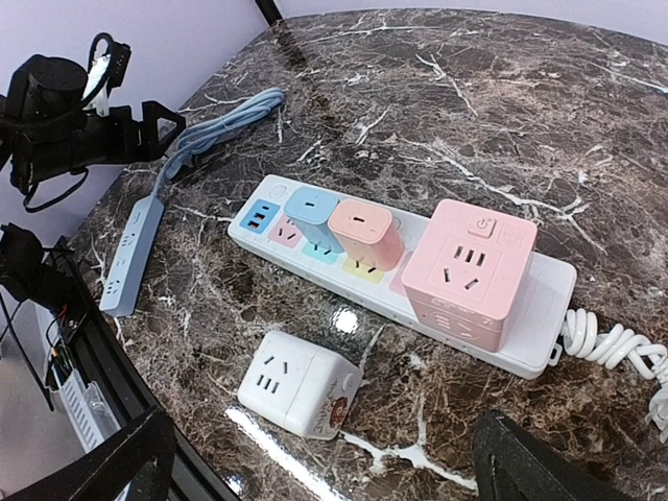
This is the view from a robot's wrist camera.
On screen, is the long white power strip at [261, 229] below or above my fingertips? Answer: The long white power strip at [261, 229] appears above the fingertips in the image.
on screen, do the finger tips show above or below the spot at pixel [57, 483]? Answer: In the picture, the finger tips are above the spot at pixel [57, 483].
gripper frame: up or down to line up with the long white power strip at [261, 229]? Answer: It's down in the gripper's frame.
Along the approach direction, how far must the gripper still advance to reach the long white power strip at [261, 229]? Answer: 24.0 centimeters ahead.
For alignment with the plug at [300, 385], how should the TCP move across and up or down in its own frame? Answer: It's 1.5 centimeters to the left and 7.3 centimeters down.
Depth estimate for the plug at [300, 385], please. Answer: It's about 20.4 centimeters away.
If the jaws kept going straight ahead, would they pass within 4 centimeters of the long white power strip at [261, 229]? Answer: No.
